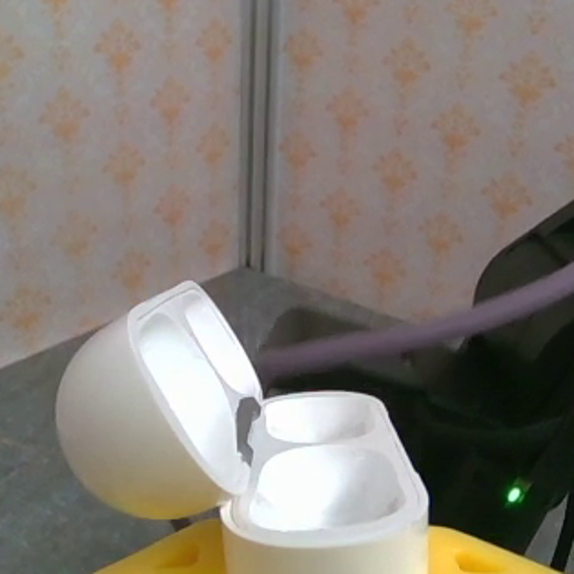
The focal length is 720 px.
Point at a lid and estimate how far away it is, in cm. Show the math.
Location: (152, 392)
Edges: (110, 325), (213, 506)
Size in the image = √((213 − 110)² + (506 − 325)²) = 208 px
Actual size ≈ 2.0 cm
Distance = focal length × actual size ÷ size in the image = 720 × 2.0 ÷ 208 = 6.9 cm
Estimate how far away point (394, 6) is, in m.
0.787
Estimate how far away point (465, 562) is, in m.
0.079
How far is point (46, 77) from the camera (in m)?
0.681
